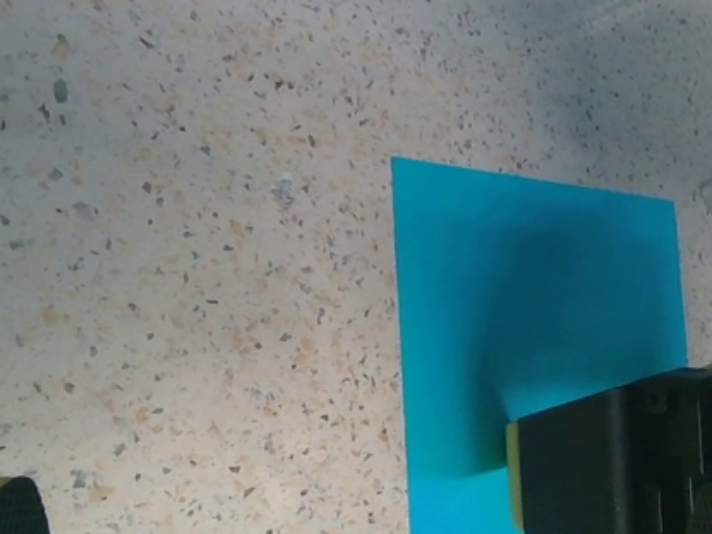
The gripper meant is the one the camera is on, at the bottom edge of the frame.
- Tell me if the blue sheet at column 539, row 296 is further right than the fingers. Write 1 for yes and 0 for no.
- 1
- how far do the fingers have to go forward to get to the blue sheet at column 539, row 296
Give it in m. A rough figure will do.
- Approximately 0.16 m
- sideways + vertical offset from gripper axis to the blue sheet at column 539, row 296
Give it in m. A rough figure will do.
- 0.07 m right, 0.06 m down
